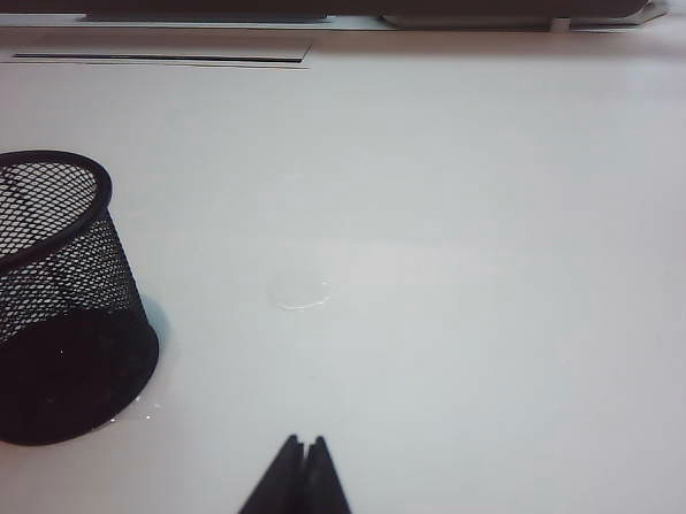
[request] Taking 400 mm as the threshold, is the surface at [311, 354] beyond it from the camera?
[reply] no
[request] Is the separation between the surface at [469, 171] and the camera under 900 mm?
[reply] yes
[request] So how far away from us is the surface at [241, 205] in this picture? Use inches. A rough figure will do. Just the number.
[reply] 15
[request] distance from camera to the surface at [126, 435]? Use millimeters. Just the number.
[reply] 237
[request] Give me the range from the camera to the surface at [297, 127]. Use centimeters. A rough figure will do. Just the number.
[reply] 49
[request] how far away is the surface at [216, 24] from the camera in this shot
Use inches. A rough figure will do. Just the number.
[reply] 30
